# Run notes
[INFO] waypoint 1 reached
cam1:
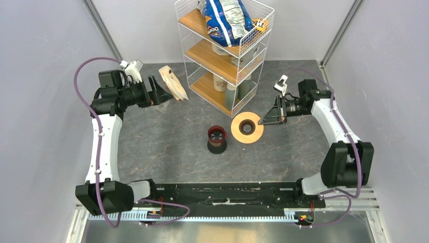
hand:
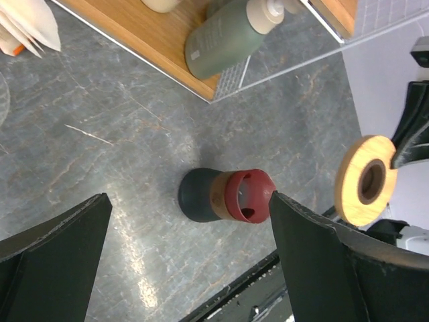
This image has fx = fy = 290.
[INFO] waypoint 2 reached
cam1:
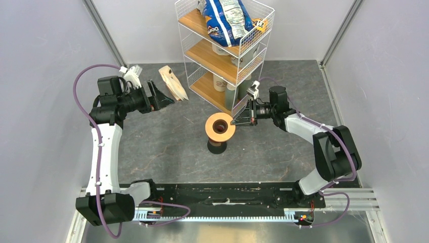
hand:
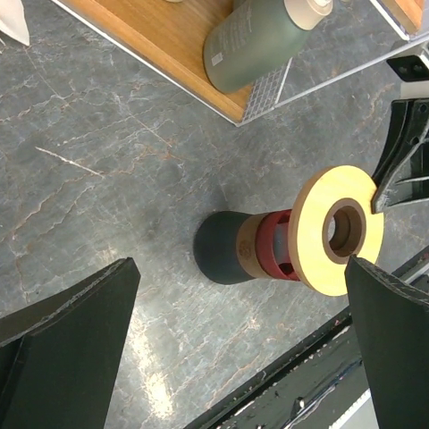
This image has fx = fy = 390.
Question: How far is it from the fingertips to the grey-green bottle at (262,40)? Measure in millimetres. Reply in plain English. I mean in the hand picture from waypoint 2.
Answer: Estimated at 316 millimetres.

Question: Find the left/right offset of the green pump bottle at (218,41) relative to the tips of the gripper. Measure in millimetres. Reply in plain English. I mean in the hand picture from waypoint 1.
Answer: I'd say 40 millimetres right.

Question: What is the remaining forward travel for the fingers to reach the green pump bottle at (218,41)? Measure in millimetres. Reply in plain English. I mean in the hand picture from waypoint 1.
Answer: The green pump bottle at (218,41) is 308 millimetres ahead.

